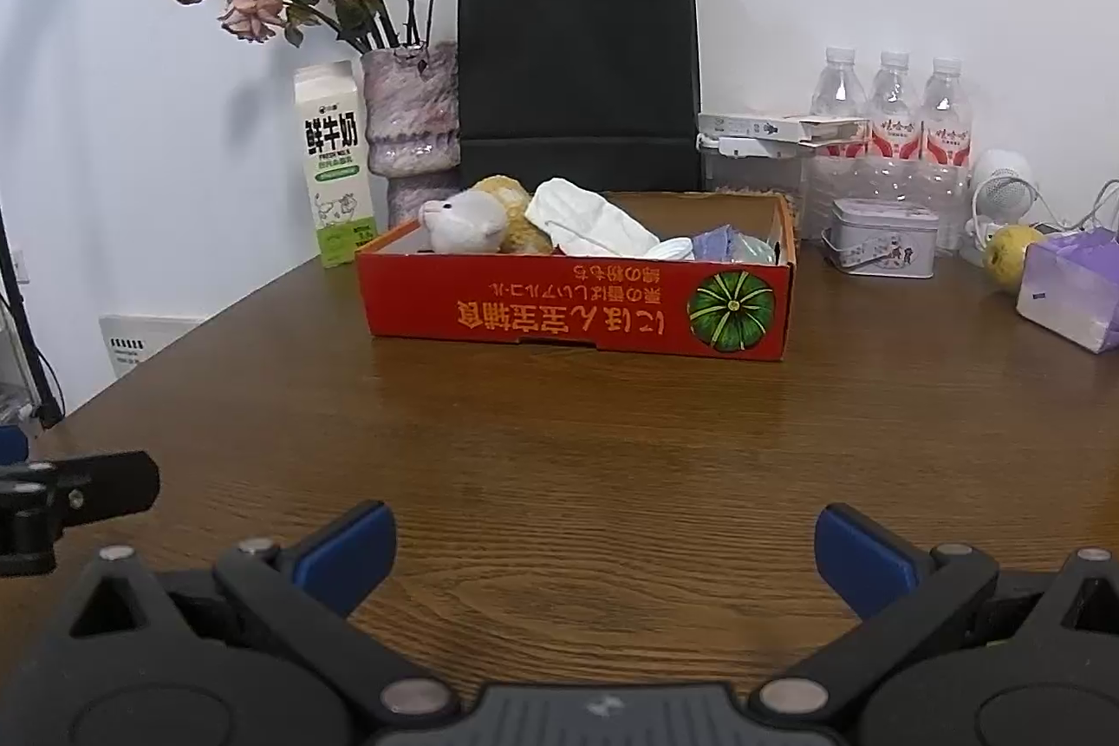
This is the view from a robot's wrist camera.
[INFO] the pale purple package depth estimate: 0.49 m.
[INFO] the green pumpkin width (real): 0.06 m.
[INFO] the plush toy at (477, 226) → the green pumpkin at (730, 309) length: 0.19 m.
